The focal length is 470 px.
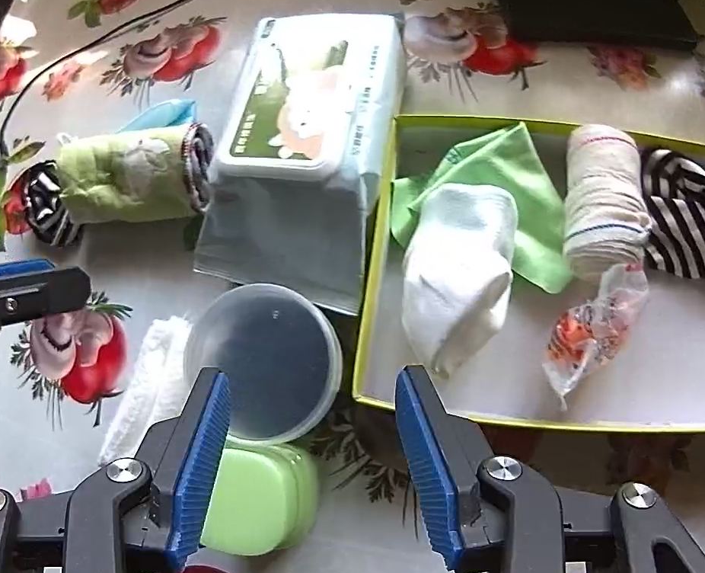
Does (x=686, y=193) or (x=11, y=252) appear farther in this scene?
(x=11, y=252)

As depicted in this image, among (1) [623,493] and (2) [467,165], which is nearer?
(1) [623,493]

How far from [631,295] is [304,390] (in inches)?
6.01

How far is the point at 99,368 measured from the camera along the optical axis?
0.897 ft

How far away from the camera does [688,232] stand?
0.206 metres

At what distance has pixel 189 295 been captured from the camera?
275 mm

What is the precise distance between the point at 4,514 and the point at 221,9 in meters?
0.407

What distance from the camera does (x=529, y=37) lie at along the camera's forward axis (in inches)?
11.02

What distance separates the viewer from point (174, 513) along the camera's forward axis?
72mm

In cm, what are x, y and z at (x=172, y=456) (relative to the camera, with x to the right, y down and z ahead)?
(-3.5, 3.4, 8.4)

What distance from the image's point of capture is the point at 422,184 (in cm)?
25.3

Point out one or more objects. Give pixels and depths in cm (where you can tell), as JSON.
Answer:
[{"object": "clear plastic tub", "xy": [269, 362]}, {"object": "dark flat case", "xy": [592, 11], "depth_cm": 27.1}, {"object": "green cloth", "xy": [516, 190]}]

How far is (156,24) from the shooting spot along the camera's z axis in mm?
358

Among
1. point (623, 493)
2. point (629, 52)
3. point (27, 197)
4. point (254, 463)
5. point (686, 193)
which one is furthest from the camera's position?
point (27, 197)

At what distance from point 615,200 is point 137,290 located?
0.283 m

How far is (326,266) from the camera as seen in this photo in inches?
8.97

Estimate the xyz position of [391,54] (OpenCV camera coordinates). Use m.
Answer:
(0.023, -0.125, 0.232)

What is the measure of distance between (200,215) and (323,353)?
150 millimetres
